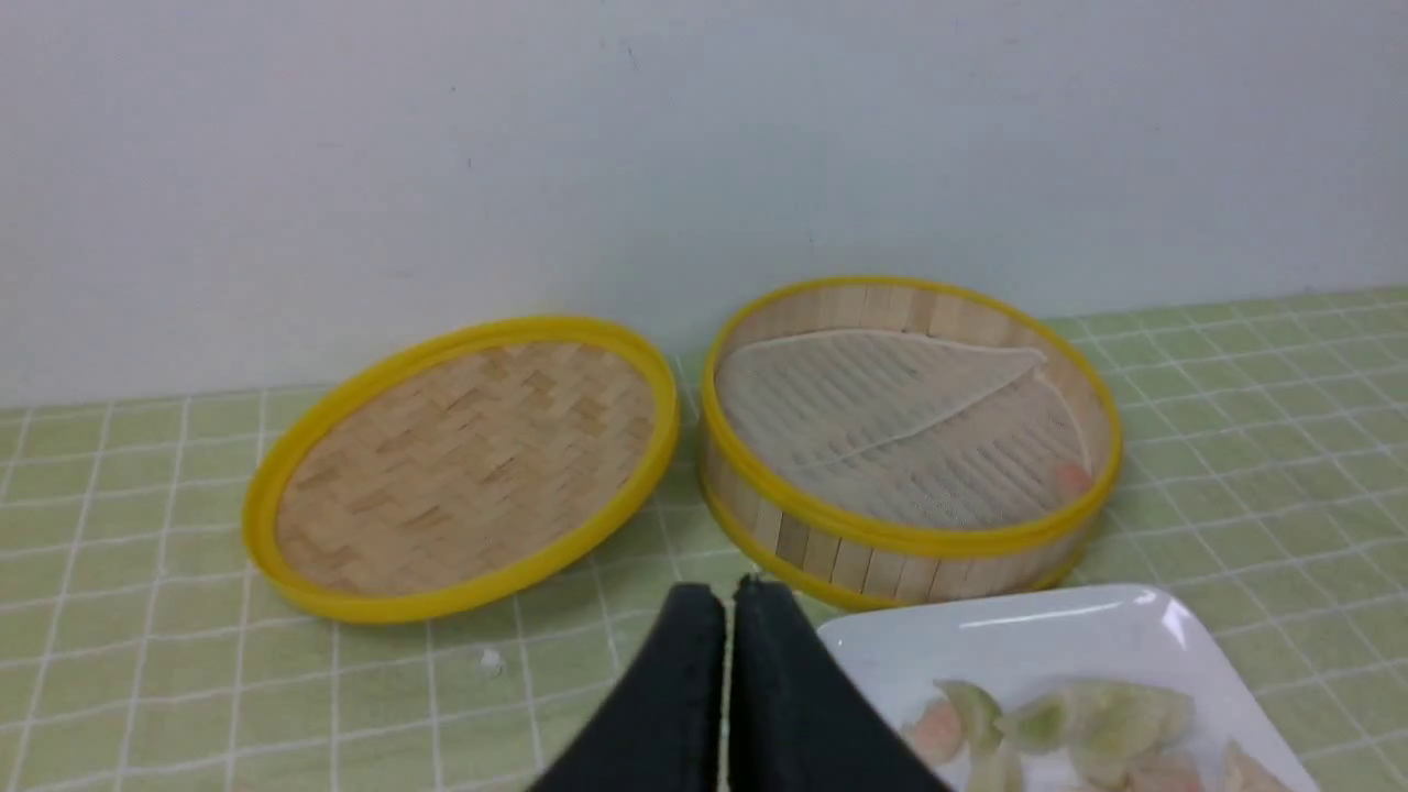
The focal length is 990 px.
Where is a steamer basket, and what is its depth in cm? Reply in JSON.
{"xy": [913, 545], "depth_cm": 52.2}
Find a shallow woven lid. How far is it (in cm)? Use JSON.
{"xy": [466, 466], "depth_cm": 61.4}
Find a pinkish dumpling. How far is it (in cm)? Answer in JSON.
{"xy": [936, 730], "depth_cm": 50.1}
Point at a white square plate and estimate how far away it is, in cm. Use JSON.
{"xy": [1056, 631], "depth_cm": 54.8}
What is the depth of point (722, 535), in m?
0.61
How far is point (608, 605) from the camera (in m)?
0.56
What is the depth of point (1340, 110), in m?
0.73
